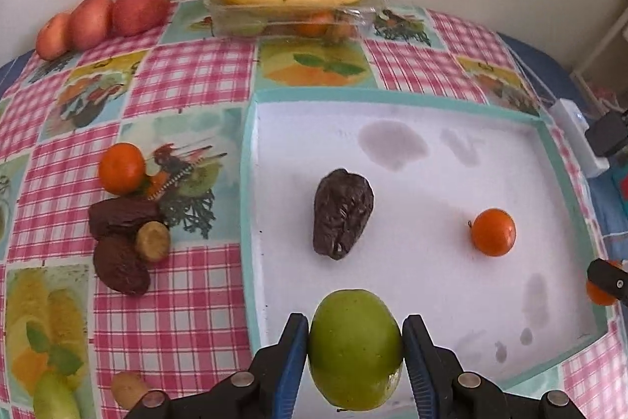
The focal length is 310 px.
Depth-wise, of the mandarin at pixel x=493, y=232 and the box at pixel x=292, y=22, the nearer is the mandarin.
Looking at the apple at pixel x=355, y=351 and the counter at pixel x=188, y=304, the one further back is the counter.
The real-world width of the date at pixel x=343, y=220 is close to 3.5 cm.
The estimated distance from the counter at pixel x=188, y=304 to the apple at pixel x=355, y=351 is 13.1 cm.
